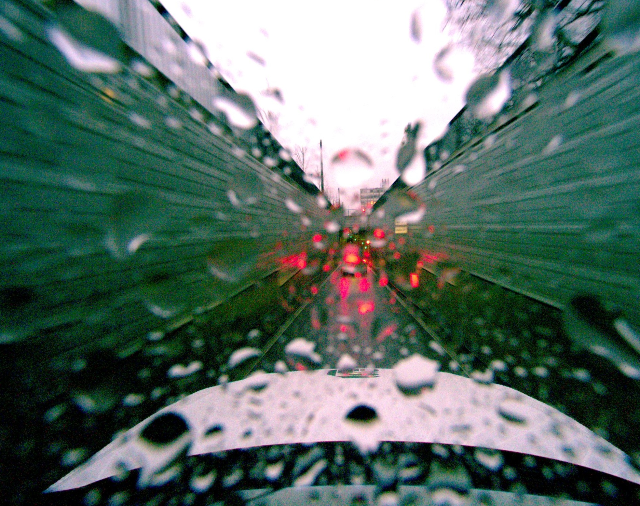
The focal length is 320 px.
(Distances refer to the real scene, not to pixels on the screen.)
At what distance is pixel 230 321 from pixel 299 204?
843 centimetres

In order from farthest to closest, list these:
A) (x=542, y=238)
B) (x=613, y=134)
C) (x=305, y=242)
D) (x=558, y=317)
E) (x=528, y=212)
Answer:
1. (x=305, y=242)
2. (x=528, y=212)
3. (x=542, y=238)
4. (x=558, y=317)
5. (x=613, y=134)

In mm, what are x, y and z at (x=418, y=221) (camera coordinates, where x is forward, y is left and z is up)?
(14621, -4726, 1458)

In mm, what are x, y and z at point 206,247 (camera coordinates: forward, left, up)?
(4782, 1634, 80)

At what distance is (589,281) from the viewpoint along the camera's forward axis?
3329 mm

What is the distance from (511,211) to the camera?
16.6ft

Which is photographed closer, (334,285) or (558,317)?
(558,317)

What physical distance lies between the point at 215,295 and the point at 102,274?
2.23m

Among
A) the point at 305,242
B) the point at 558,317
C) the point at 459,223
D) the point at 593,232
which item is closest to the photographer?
the point at 593,232

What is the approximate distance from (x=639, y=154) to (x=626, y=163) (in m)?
0.17

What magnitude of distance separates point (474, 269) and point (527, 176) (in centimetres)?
272

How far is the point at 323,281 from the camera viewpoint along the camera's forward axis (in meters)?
15.6

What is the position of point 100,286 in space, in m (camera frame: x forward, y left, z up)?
(2.81, 1.81, -0.27)

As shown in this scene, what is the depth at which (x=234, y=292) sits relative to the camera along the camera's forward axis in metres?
5.77

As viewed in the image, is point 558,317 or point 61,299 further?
point 558,317

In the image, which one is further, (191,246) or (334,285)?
(334,285)

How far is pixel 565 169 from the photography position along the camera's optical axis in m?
3.66

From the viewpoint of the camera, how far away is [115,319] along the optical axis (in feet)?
9.85

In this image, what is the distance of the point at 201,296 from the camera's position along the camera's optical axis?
457 cm

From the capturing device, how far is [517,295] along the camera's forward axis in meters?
4.95

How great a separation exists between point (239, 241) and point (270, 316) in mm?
2082

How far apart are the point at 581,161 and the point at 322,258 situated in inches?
757

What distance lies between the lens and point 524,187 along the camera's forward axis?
15.2 feet
